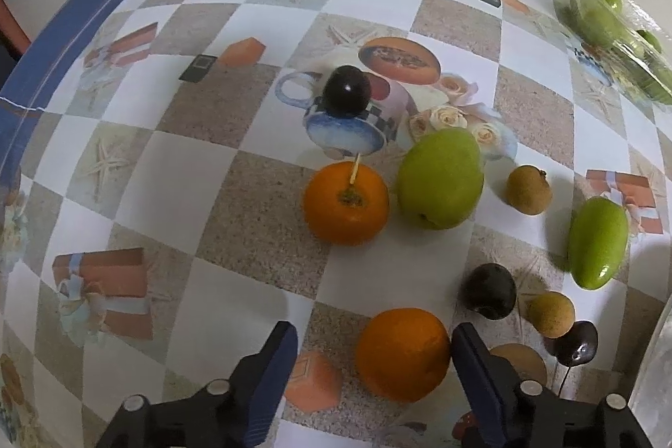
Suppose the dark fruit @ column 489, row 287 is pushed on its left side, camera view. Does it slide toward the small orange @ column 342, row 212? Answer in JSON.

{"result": "no"}

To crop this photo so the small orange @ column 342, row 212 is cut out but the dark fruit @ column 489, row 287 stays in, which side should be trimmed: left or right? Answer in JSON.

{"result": "left"}

